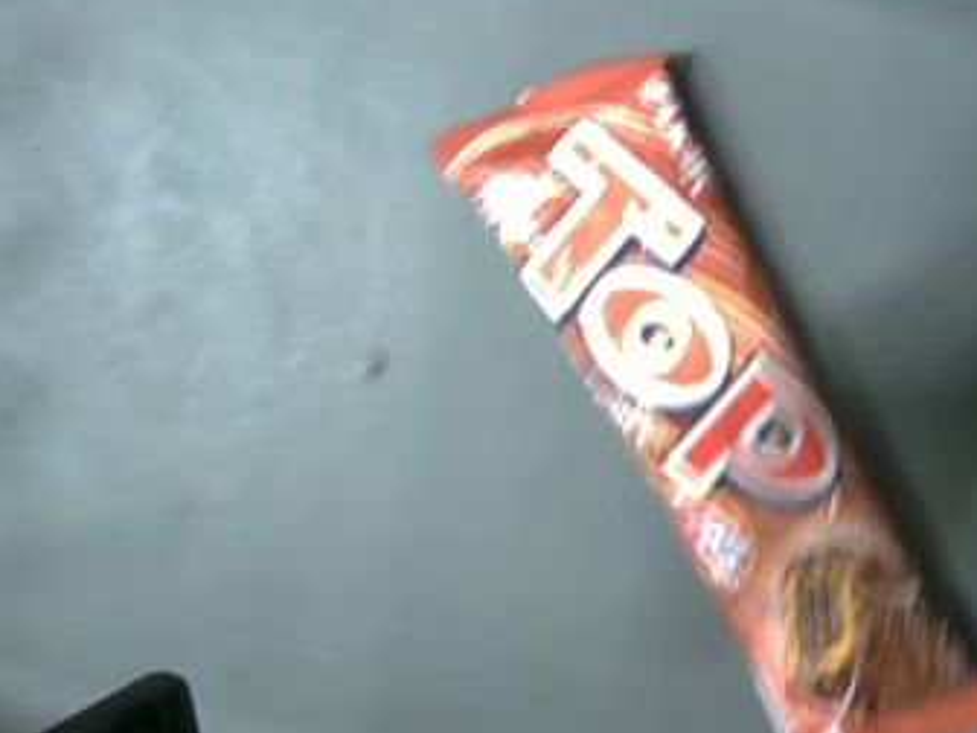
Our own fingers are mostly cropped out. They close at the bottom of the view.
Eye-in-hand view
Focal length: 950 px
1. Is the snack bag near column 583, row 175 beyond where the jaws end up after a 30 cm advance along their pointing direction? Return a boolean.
False
